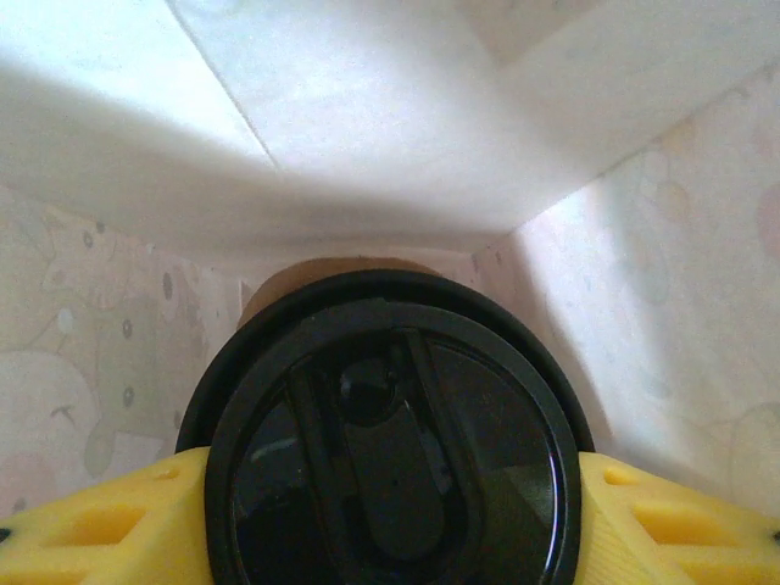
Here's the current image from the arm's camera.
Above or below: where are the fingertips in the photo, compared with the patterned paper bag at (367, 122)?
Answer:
below
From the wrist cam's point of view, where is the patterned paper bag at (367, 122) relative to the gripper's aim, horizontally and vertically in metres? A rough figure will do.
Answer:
left by 0.00, then up by 0.06
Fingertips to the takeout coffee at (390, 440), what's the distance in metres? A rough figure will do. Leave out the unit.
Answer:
0.01
